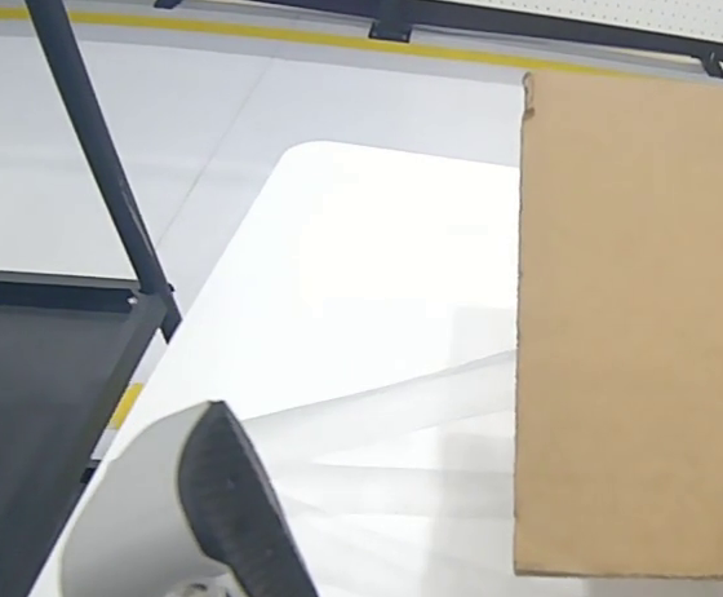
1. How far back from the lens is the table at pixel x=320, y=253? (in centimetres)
44.0
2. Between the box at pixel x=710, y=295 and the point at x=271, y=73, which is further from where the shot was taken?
point at x=271, y=73
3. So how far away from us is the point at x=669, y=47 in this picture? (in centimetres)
223.6
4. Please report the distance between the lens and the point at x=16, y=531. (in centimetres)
54.1
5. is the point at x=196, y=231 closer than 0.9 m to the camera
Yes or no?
No.
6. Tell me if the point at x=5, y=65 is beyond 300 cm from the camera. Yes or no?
No.
